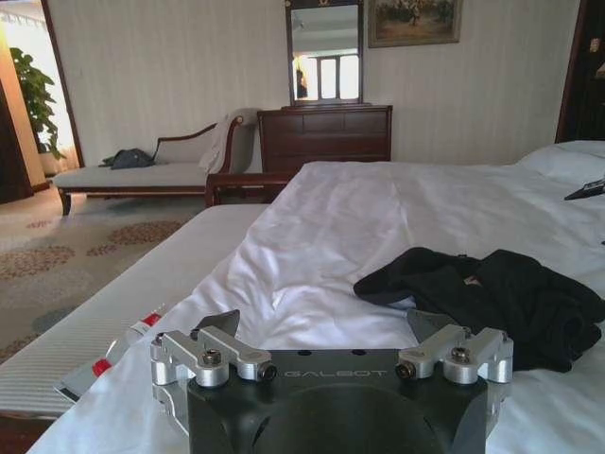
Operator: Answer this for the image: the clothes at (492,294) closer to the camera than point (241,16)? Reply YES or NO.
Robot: YES
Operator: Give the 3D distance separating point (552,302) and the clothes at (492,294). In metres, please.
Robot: 0.081m
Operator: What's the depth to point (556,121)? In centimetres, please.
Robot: 336.1cm
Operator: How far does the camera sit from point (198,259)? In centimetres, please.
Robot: 123.0cm
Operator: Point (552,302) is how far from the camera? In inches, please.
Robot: 17.8in
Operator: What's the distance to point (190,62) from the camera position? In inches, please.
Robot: 141.1in
